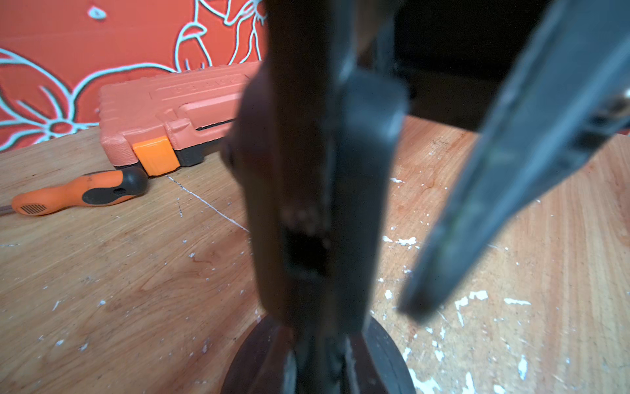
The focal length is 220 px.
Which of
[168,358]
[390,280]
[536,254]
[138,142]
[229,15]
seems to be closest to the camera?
[168,358]

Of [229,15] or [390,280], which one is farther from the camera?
[229,15]

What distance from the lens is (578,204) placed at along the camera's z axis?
0.258m

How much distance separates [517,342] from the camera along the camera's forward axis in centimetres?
15.6

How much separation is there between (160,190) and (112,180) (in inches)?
1.70

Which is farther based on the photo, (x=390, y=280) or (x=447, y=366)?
(x=390, y=280)

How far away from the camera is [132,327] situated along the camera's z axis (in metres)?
0.157

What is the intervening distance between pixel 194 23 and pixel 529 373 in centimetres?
63.8

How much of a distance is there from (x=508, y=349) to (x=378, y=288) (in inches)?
3.63

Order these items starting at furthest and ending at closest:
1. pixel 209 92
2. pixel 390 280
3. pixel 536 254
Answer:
pixel 209 92
pixel 536 254
pixel 390 280

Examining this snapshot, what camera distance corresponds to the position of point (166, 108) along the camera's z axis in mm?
279

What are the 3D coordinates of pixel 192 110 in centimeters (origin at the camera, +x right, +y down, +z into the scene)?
(-16.1, -9.5, 28.0)

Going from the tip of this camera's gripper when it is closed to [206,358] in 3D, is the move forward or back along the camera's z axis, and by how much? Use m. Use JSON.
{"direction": "forward", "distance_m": 0.050}

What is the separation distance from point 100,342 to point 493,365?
265 millimetres

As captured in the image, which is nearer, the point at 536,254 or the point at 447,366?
the point at 447,366

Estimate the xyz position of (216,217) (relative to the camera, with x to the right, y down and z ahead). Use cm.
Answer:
(-10.7, 2.6, 23.0)

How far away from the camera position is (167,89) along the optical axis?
1.059 feet

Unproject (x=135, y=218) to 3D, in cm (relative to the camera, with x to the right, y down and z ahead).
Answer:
(-18.9, 2.7, 22.7)

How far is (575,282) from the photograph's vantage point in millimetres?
189

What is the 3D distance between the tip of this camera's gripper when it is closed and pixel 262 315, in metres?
0.089

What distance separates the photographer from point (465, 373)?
5.64 inches

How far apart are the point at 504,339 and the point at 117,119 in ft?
1.376

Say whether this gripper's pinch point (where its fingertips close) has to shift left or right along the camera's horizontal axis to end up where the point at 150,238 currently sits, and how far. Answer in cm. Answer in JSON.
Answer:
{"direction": "left", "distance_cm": 16.1}

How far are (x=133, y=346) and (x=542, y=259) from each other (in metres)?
0.340

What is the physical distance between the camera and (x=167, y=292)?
175 mm

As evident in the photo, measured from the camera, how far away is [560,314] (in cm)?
17.1

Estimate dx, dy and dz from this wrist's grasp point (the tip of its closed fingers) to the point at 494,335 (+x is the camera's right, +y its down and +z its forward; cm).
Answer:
(12.7, 4.8, 6.4)
